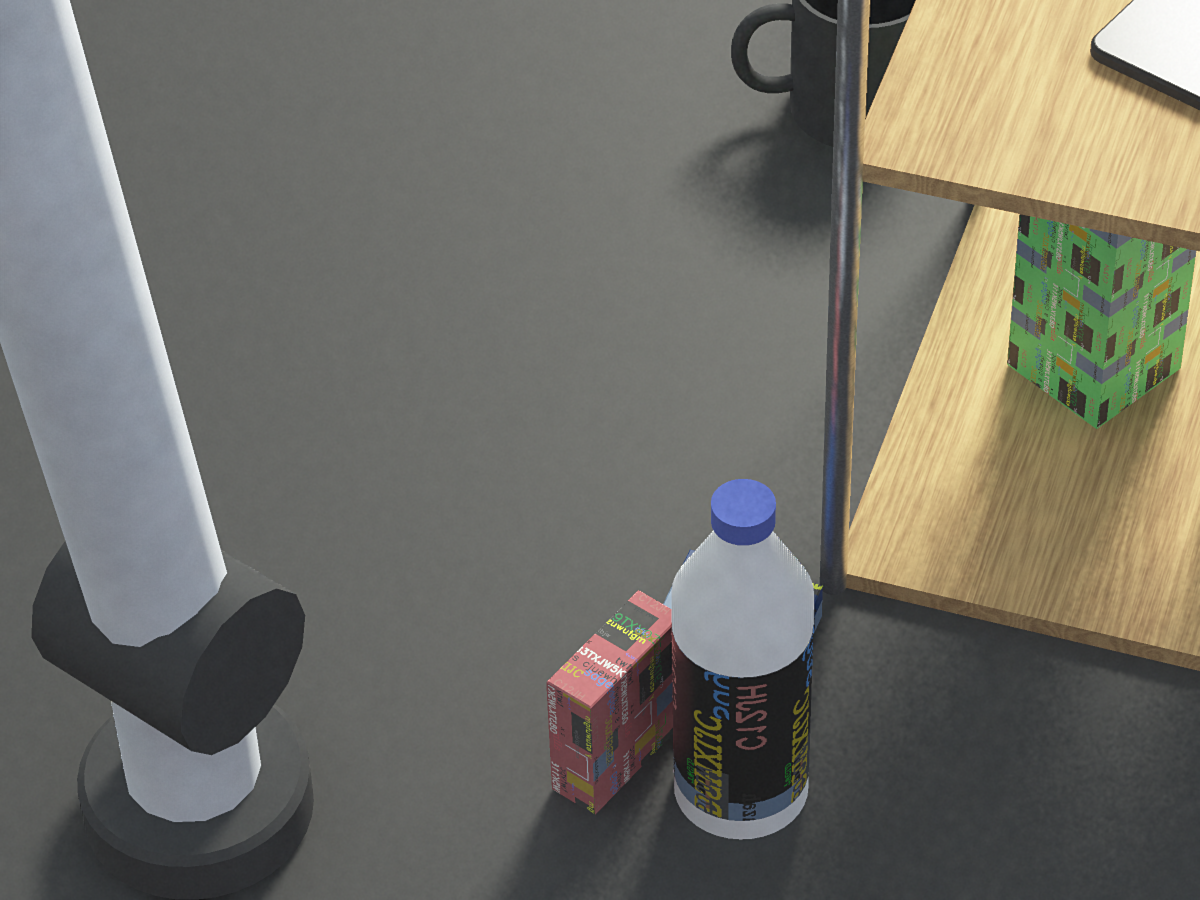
I need the actual distance from the spot at <987, 395> to the box at <612, 704>, not the on-screen one. In centimeters, please.
about 34 cm
I need the actual distance from the bottle at <742, 671> to the spot at <1086, 439>, not the on-screen one. In centimeters, please.
about 34 cm
I need the actual distance from the spot at <1099, 457> to the spot at <1130, 358>, not the on-screen one. In centimeters, please.
about 6 cm
